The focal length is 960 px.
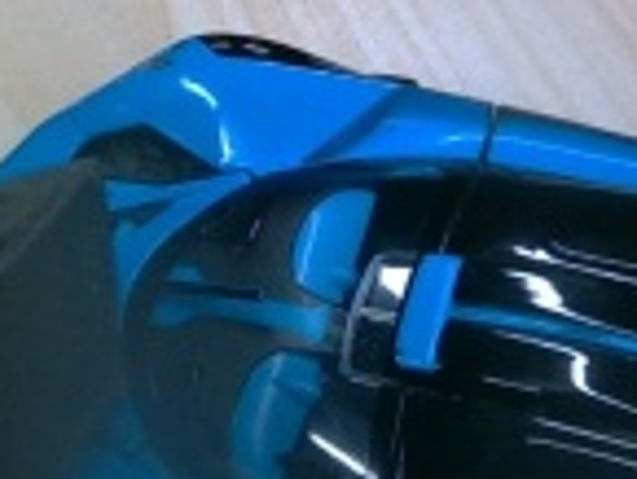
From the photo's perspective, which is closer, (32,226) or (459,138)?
(32,226)

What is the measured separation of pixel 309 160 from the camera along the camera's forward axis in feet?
0.360

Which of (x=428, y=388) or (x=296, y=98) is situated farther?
(x=296, y=98)

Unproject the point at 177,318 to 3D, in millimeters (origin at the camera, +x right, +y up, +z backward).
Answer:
(-12, -7, -93)

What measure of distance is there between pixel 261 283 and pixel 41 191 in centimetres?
2.8

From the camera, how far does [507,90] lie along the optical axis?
138 mm

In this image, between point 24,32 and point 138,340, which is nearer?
point 138,340

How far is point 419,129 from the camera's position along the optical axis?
0.358ft

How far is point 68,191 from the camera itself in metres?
0.083

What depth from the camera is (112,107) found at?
0.109 m

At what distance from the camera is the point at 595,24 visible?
142 millimetres

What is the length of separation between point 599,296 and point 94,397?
0.153ft

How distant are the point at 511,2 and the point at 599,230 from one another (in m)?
0.061

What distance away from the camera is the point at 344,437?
0.093m

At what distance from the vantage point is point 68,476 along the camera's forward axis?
8.2 cm

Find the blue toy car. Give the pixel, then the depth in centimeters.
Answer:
(533, 358), 9.0 centimeters

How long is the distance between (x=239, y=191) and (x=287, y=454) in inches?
1.34

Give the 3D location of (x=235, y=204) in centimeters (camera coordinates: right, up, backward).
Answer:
(-0.9, 0.4, -10.9)
